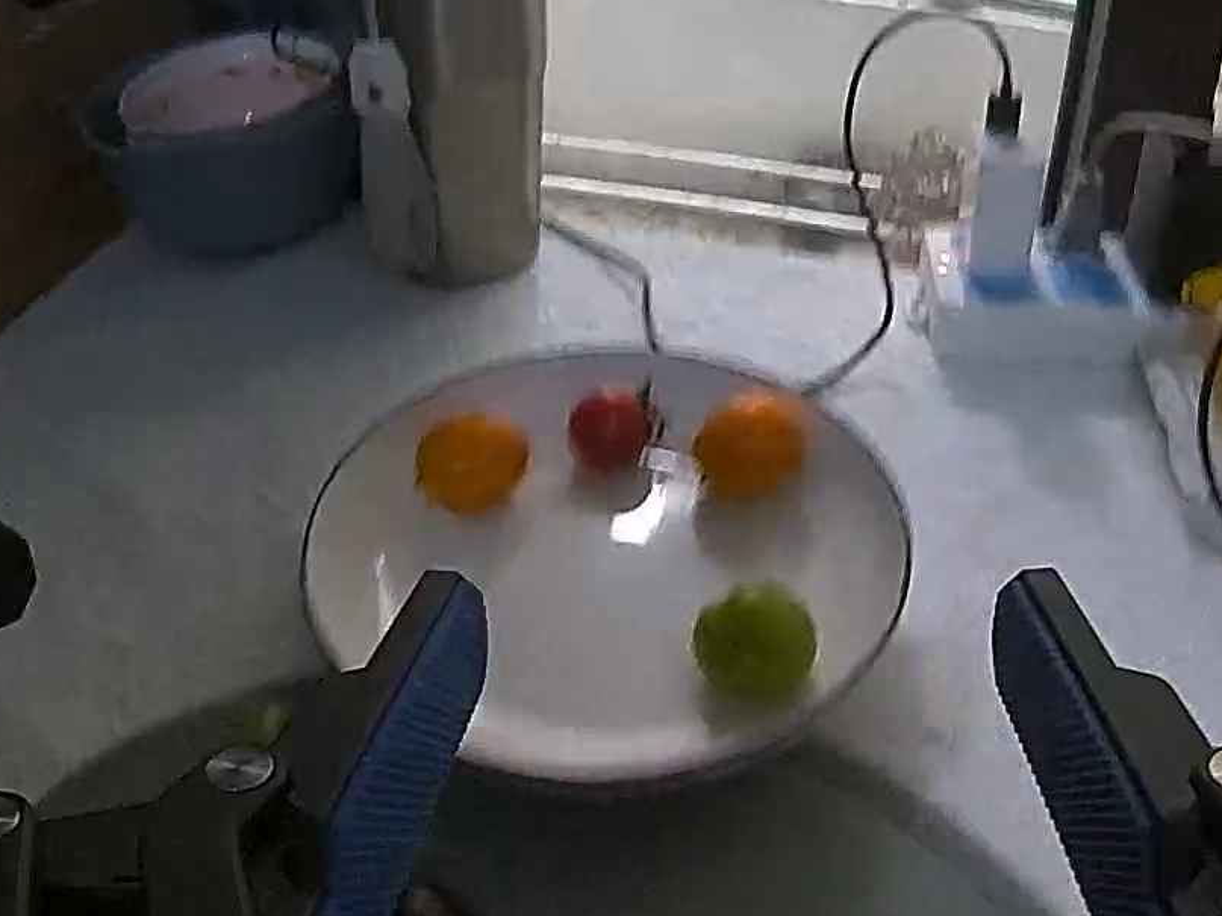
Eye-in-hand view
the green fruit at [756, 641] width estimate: 0.032 m
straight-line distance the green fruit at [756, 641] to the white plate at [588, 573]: 0.072 m
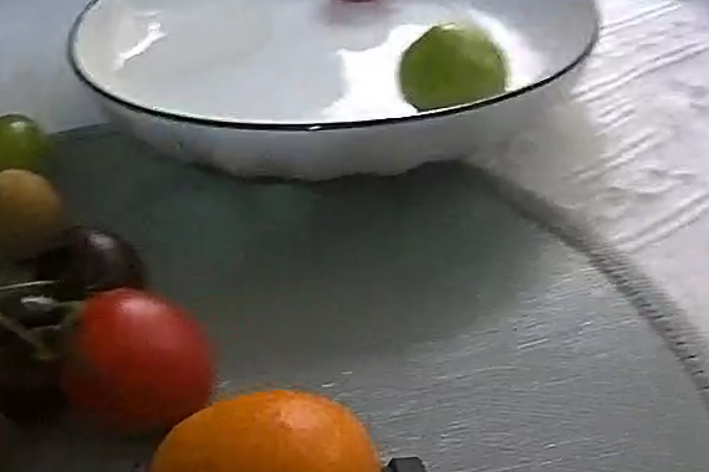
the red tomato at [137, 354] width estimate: 0.029 m
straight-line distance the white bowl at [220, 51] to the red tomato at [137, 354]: 0.163 m
